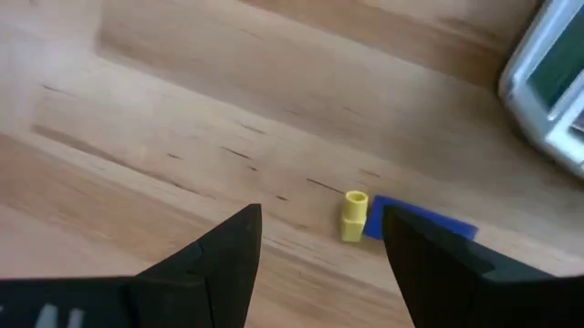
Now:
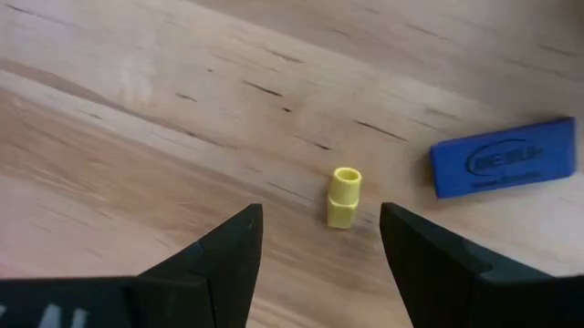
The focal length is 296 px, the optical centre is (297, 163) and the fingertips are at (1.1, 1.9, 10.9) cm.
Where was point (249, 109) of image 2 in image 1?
[224, 168]
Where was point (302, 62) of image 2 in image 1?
[265, 133]
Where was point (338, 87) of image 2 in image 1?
[293, 153]
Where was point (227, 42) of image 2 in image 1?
[209, 117]
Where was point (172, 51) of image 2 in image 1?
[165, 122]
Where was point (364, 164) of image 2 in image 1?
[313, 211]
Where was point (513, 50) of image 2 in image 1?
[426, 129]
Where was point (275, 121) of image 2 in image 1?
[244, 177]
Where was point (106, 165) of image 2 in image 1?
[107, 208]
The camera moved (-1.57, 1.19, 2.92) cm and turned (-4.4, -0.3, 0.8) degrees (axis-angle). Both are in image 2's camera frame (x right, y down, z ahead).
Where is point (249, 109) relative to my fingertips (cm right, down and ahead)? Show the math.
In image 1: (224, 168)
Lens distortion: small
Corrected for the turn = (224, 168) rotated by (4.4, 0.3, -0.8) degrees = (225, 146)
Disparity in y = 146 − 109 = 37 px
Pixels from centre = 146 − 163 = -17 px
Depth = (focal length × move down − pixels from centre × move ahead) ÷ disparity = (296 × 1.19 − (-17) × 2.92) ÷ 37 = (352.24 − (-49.64)) ÷ 37 = 401.88 ÷ 37 = 10.9 cm
Right of the camera = (x − centre x) × depth ÷ focal length = (249 − 297) × 10.9 ÷ 296 = -1.8 cm
Down from the camera = (y − centre y) × depth ÷ focal length = (109 − 163) × 10.9 ÷ 296 = -2.0 cm
From the fingertips = (right, down, depth) − fingertips = (-1.8, -2.0, 10.9) − (1.1, 1.9, 10.9) = (-2.9, -3.9, 0.0) cm
Between the fingers? no
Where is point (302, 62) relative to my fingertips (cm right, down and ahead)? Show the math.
In image 1: (265, 133)
Lens distortion: small
Corrected for the turn = (265, 133) rotated by (4.4, 0.3, -0.8) degrees = (266, 110)
Disparity in y = 110 − 62 = 48 px
Pixels from centre = 110 − 163 = -53 px
Depth = (focal length × move down − pixels from centre × move ahead) ÷ disparity = (296 × 1.19 − (-53) × 2.92) ÷ 48 = (352.24 − (-154.76)) ÷ 48 = 507 ÷ 48 = 10.6 cm
Right of the camera = (x − centre x) × depth ÷ focal length = (302 − 297) × 10.6 ÷ 296 = 0.2 cm
Down from the camera = (y − centre y) × depth ÷ focal length = (62 − 163) × 10.6 ÷ 296 = -3.6 cm
From the fingertips = (right, down, depth) − fingertips = (0.2, -3.6, 10.6) − (1.1, 1.9, 10.9) = (-0.9, -5.5, -0.3) cm
Between the fingers? no
